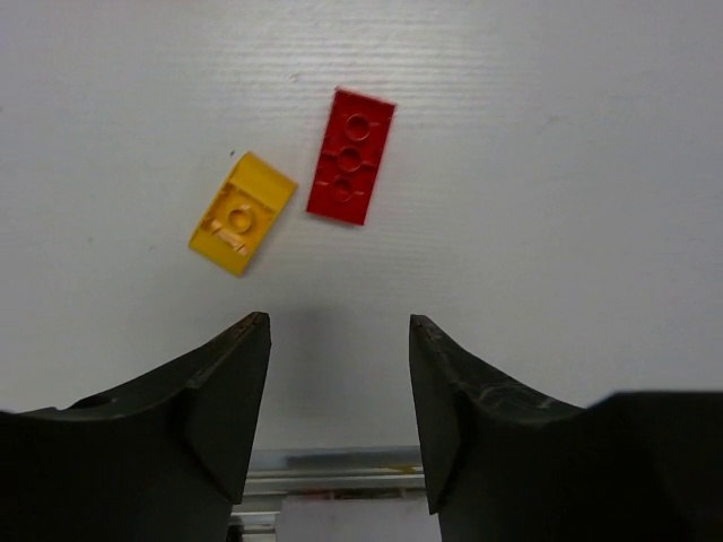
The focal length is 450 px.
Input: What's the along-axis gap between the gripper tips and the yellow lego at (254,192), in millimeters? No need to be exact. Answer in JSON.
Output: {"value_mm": 95}
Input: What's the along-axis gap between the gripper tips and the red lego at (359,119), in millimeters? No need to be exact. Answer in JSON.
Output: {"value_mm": 119}
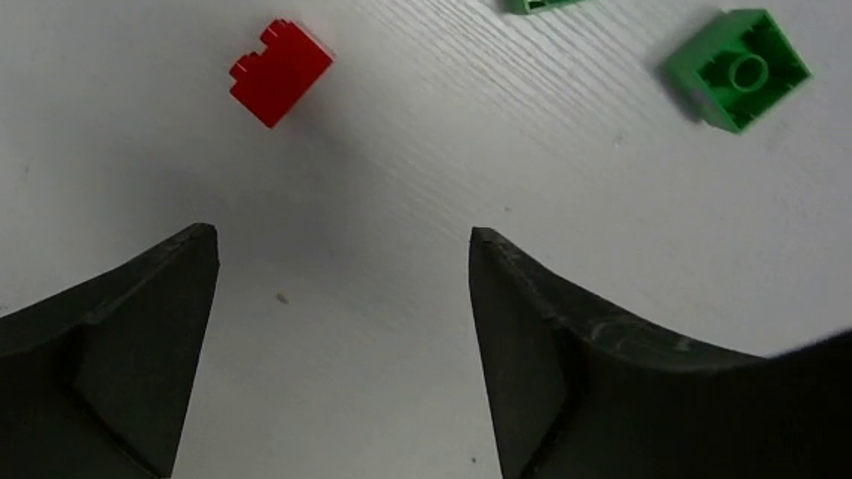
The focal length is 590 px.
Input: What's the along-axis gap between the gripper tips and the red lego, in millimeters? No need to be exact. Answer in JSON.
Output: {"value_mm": 69}
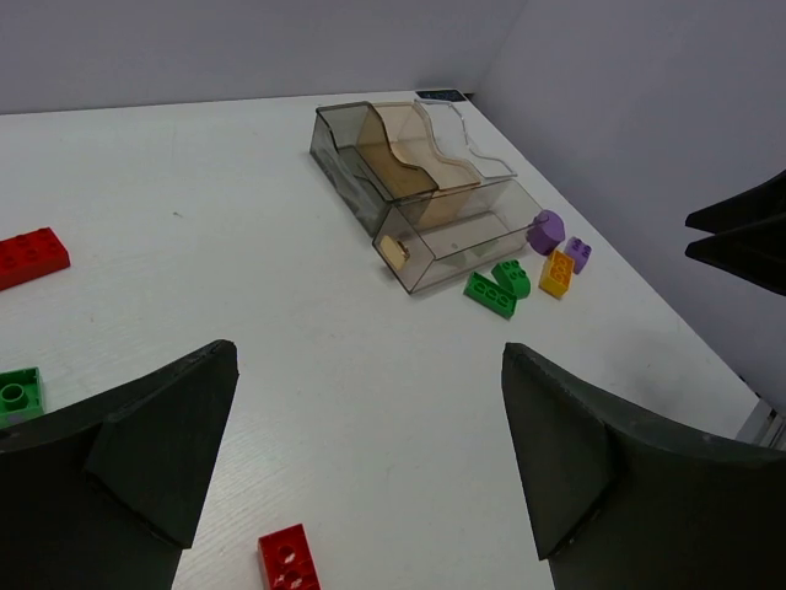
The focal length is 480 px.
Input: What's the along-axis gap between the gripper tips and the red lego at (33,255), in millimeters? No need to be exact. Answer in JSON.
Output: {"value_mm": 189}
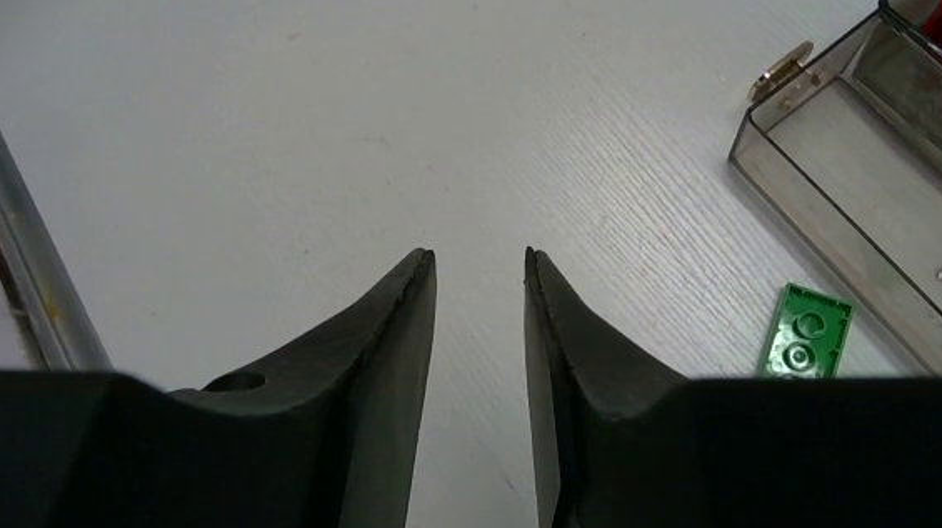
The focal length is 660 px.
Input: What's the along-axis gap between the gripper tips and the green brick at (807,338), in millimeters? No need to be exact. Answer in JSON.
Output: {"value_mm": 63}
